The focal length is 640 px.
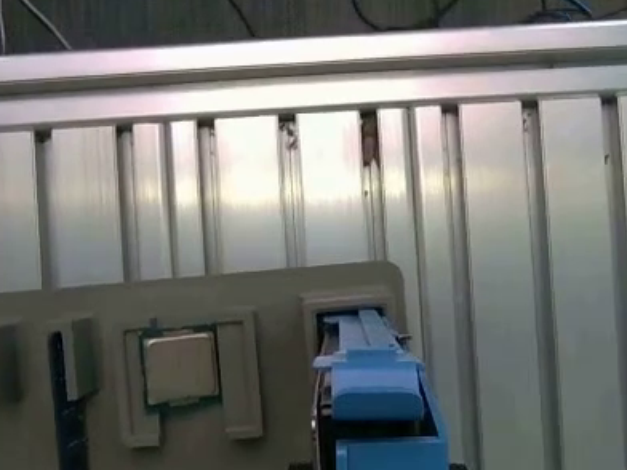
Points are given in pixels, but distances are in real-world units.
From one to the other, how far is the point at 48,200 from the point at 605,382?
0.951 feet

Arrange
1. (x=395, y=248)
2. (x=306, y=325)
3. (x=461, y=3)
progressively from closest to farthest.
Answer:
(x=306, y=325) < (x=395, y=248) < (x=461, y=3)

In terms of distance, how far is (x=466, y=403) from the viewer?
0.308 metres

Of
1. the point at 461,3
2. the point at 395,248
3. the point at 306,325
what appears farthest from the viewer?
the point at 461,3

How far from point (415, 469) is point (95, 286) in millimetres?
225

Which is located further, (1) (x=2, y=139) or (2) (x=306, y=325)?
(1) (x=2, y=139)

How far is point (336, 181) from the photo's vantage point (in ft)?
1.028

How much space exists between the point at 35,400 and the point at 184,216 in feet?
0.363

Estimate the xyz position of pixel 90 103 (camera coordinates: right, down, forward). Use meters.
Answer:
(-0.109, -0.065, 0.316)

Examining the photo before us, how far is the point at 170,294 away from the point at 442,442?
0.676 feet

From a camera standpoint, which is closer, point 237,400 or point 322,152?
point 237,400

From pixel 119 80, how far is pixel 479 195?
18.7 centimetres

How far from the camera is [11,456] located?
11.78 inches

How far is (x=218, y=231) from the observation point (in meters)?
0.313

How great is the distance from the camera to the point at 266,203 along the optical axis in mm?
313

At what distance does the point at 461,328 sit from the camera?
31.1cm

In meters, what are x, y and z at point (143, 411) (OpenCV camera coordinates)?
(-0.078, 0.081, 0.291)

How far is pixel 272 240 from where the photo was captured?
312mm

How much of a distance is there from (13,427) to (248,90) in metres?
0.196

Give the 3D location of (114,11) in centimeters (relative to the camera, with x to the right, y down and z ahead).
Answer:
(-36.3, -40.8, 117.5)

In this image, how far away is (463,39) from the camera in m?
0.313

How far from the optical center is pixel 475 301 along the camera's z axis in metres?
0.309

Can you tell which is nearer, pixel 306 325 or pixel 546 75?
pixel 306 325
